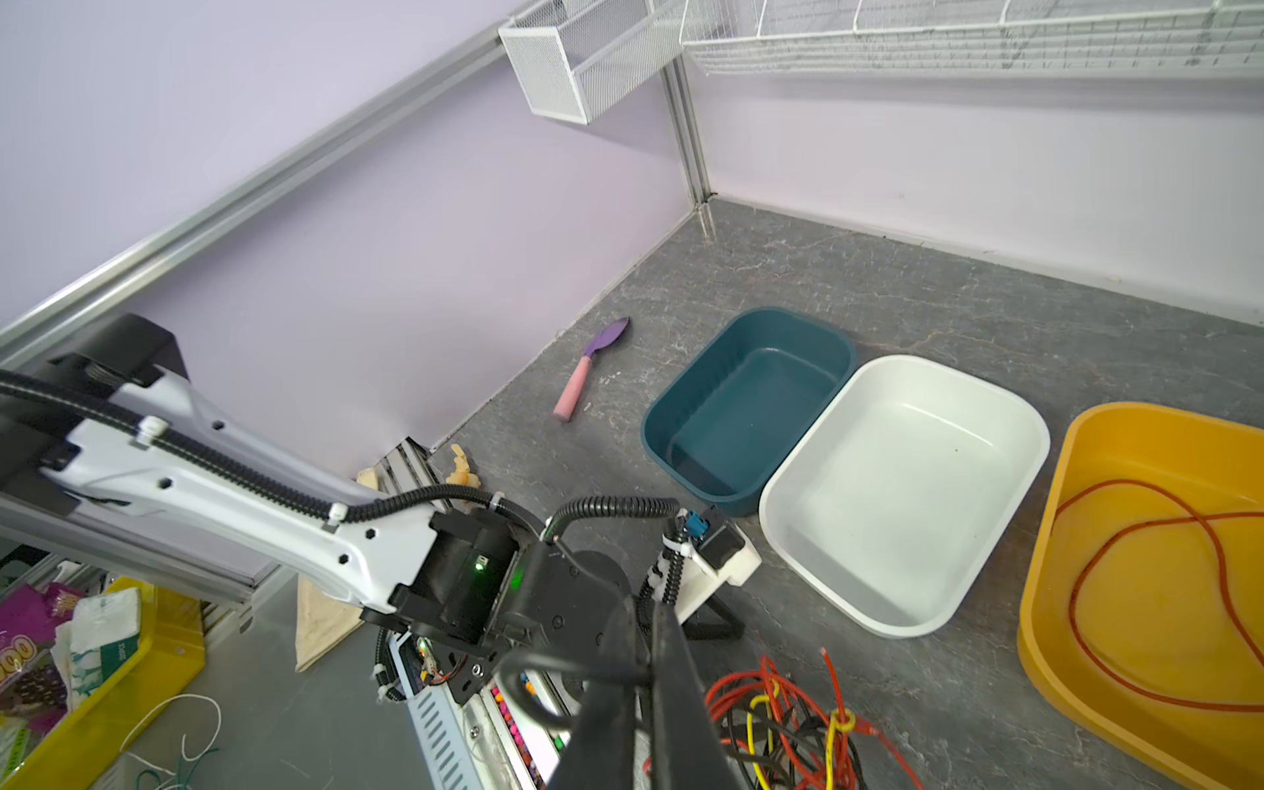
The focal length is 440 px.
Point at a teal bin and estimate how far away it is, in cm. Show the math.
Location: (735, 413)
Opposite edges: (684, 486), (804, 315)
Size in pixels = sqrt((804 - 684)^2 + (486 - 315)^2) = 209 px
Physical size ≈ 24.5 cm
Distance = focal length * physical size / size in pixels = 440 * 24.5 / 209 = 51.6 cm
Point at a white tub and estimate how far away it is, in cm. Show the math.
Location: (889, 503)
Opposite edges: (830, 599), (966, 374)
Size in pixels = sqrt((966 - 830)^2 + (599 - 374)^2) = 263 px
Physical size ≈ 24.1 cm
Distance = focal length * physical size / size in pixels = 440 * 24.1 / 263 = 40.3 cm
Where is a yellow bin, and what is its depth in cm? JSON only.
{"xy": [1156, 627], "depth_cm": 32.8}
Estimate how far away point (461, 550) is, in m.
0.284
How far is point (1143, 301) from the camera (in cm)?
48.0
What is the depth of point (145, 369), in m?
0.217
